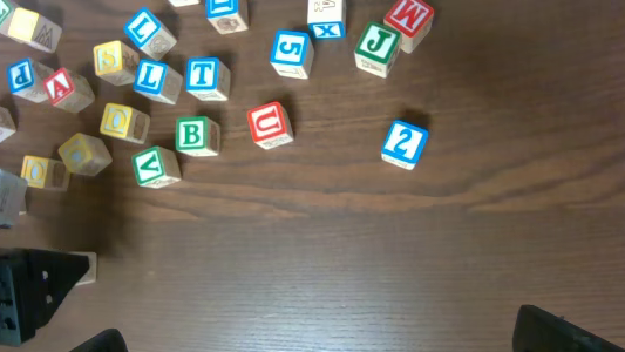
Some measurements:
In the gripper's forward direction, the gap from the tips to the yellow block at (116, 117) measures 29 cm.
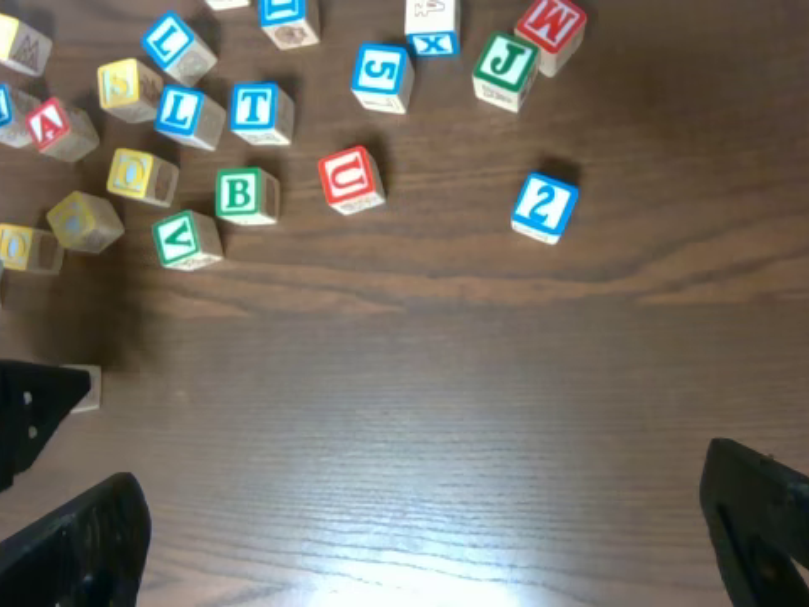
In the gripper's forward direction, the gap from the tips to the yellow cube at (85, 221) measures 28 cm.
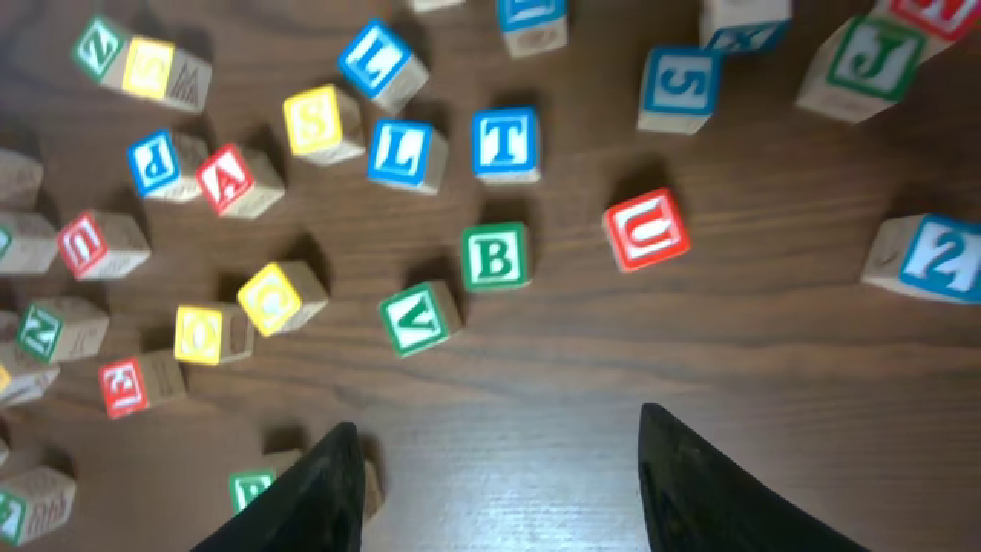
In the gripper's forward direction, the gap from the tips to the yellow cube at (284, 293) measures 16 cm.
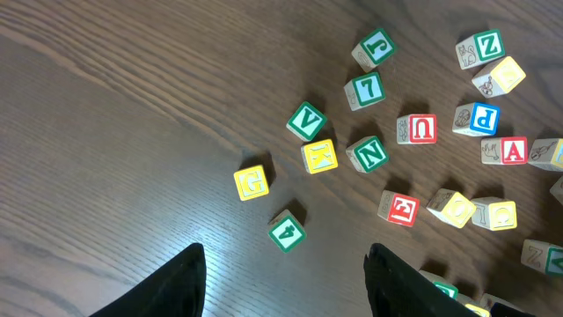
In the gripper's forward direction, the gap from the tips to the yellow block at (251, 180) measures 18 cm.
